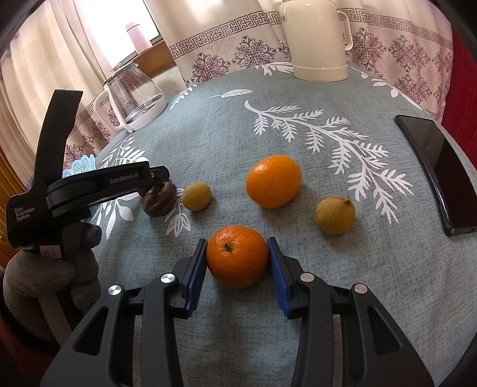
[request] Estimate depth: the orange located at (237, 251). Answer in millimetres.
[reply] Looks like 97 mm.
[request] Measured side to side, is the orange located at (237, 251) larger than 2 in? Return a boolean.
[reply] False
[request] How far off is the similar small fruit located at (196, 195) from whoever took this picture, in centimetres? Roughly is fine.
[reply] It's 16 cm away.
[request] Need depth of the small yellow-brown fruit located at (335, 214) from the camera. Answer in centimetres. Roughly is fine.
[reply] It's roughly 10 cm from the lens.
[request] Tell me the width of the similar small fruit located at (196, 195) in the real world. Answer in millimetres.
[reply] Something like 27 mm.
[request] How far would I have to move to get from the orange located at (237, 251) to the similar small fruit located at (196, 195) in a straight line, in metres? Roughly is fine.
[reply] It comes to 0.08 m.
